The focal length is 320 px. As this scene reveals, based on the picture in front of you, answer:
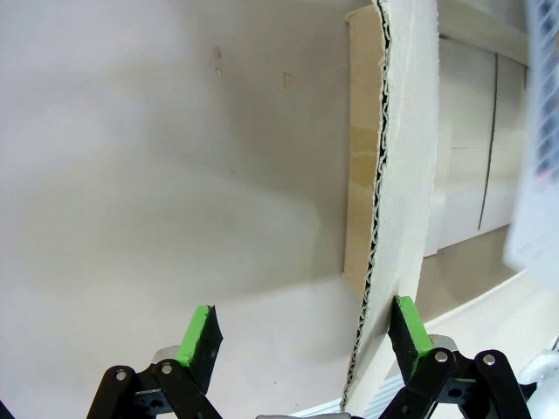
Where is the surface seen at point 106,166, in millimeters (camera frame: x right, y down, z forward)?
(-125, -38, 215)

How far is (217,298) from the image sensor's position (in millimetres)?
296

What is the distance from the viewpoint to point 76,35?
17.3cm

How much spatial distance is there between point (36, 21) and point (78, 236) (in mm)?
173

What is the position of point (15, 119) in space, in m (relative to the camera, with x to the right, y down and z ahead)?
(-0.187, -0.071, 0.169)

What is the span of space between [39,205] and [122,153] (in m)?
0.079

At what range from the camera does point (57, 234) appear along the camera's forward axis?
21.0cm

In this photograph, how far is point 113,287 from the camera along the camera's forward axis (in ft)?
0.803

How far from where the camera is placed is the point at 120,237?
0.776 ft

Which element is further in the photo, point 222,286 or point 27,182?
point 222,286

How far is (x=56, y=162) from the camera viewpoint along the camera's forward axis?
195mm

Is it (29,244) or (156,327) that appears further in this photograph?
(156,327)

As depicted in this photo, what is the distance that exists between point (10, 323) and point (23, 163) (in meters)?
0.145

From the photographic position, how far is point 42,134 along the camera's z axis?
183mm

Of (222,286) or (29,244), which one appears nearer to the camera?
(29,244)

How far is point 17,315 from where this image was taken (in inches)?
8.06

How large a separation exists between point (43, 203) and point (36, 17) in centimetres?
14.5

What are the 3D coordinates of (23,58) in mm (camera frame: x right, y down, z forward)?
(-181, -115, 157)

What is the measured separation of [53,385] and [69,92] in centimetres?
27.9

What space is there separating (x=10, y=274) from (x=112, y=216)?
10.8 centimetres

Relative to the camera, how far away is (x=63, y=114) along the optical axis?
0.616 feet
